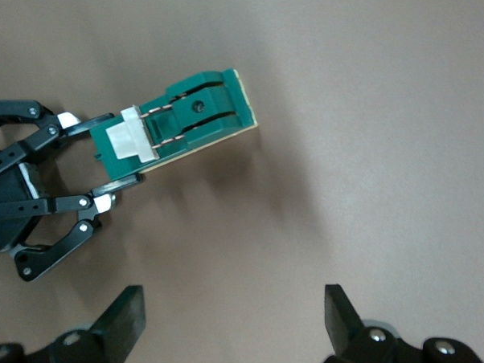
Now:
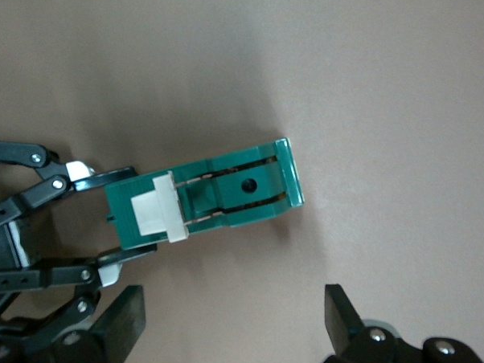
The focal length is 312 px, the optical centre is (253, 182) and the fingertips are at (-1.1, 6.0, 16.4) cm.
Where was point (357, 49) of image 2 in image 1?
out of view
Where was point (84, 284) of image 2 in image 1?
[83, 210]
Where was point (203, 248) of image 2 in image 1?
[181, 178]
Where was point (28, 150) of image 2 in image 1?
[26, 105]
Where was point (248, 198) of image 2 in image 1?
[198, 117]
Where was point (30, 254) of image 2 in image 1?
[39, 190]
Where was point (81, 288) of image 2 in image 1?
[81, 214]
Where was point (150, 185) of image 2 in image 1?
[121, 119]
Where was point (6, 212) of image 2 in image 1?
[14, 154]
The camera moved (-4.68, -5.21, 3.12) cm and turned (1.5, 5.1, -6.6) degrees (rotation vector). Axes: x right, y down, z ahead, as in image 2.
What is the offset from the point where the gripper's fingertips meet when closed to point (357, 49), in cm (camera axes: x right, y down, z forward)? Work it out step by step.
Same point in image 1: out of view, so can't triangulate
Depth by eye ≈ 20.9 cm
Right of the camera = (x − centre x) × depth ÷ focal length = (357 − 253) × 20.9 ÷ 312 = 7.0 cm
Down from the camera = (y − centre y) × depth ÷ focal length = (49 − 182) × 20.9 ÷ 312 = -8.9 cm
Offset = (right, down, depth) − fingertips = (7.0, -8.9, 20.9) − (-1.1, 6.0, 16.4) = (8.1, -14.9, 4.5) cm
Would closing now pinch that exact spot? no
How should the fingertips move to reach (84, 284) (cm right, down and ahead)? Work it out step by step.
Same point in image 1: (83, 210)
Lens distortion: small
Corrected for the turn = (83, 210) rotated by (-1.5, -5.1, 6.6) degrees = (42, 197)
Parallax in y = 197 − 284 = -87 px
Pixels from centre = 197 − 182 = 15 px
Depth = (focal length × move down − pixels from centre × move ahead) ÷ parallax = (312 × (-5.21) − 15 × 3.12) ÷ (-87) = (-1625.52 − 46.8) ÷ (-87) = -1672.32 ÷ (-87) = 19.2 cm
Right of the camera ≈ -10.5 cm
Down from the camera ≈ 6.4 cm
Offset = (right, down, depth) − fingertips = (-10.5, 6.4, 19.2) − (-1.1, 6.0, 16.4) = (-9.4, 0.4, 2.8) cm
Would closing now pinch that exact spot? no
